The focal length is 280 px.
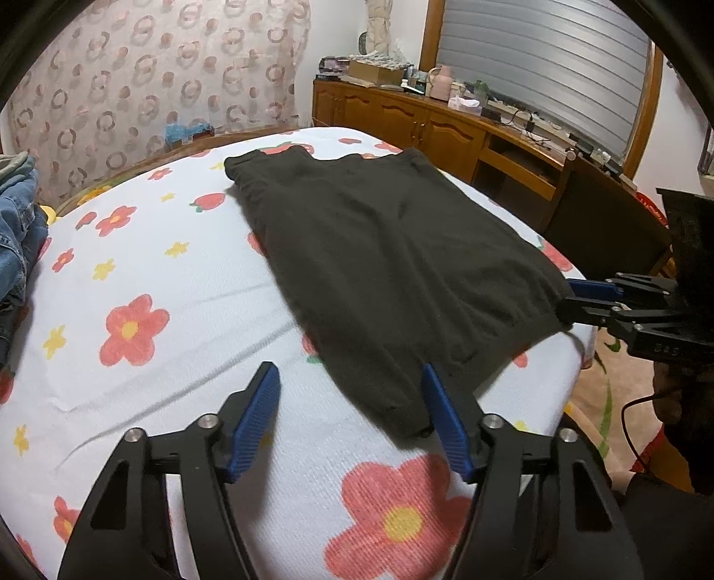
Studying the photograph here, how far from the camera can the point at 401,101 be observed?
1.185 m

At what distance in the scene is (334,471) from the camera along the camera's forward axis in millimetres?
98

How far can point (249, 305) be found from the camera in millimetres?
148

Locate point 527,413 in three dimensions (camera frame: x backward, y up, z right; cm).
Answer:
(-11.8, -6.1, 9.7)

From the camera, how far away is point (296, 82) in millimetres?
1551

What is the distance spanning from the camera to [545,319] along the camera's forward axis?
0.516ft

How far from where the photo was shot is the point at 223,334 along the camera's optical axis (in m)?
0.134

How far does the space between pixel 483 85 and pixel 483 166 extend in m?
0.546

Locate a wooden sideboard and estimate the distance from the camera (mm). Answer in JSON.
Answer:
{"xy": [446, 130], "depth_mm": 1078}

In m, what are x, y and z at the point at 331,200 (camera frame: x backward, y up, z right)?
(-0.205, 0.078, -0.014)

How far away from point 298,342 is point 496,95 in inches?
68.79

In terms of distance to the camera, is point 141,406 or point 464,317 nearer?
point 141,406

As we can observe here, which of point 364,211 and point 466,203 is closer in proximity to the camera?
point 364,211

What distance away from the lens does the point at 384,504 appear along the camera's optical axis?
0.294ft

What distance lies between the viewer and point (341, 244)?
0.168 metres

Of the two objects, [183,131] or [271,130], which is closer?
[271,130]

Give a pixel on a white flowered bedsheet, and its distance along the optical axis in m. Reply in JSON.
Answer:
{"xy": [147, 277], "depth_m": 0.153}

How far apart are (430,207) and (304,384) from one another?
0.182m

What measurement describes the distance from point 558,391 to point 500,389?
0.157 ft
